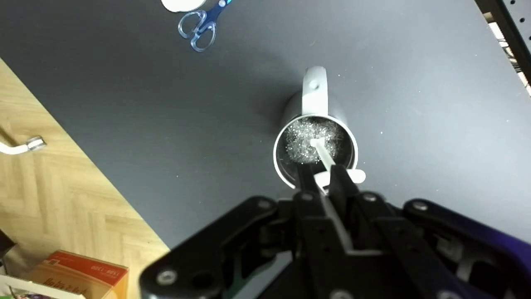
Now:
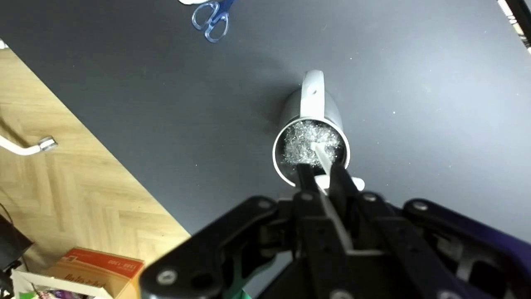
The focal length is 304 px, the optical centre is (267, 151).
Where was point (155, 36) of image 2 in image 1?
[141, 42]
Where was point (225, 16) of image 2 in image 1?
[212, 26]
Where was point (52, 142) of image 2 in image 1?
[41, 142]
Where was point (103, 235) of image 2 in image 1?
[87, 239]
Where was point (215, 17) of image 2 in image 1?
[202, 26]
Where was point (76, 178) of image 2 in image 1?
[64, 180]
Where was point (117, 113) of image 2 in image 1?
[98, 119]
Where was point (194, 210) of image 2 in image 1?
[173, 222]
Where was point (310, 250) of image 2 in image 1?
on the gripper
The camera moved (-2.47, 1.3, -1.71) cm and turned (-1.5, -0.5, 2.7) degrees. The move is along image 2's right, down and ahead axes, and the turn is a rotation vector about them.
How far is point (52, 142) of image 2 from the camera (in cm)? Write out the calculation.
Same point in image 1: (41, 142)
Lens distortion: small
With the camera's turn undone = (41, 142) rotated by (1.5, 0.5, -2.7) degrees = (45, 145)
Parallax in x = 45 - 52 = -7 px, too small to triangulate
Depth by eye ≈ 149.2 cm
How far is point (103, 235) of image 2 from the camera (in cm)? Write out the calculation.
Same point in image 1: (87, 239)
Lens distortion: small
With the camera's turn undone = (87, 239) rotated by (1.5, 0.5, -2.7) degrees = (96, 238)
Parallax in x = 96 - 103 = -7 px, too small to triangulate
Depth by eye ≈ 167.8 cm
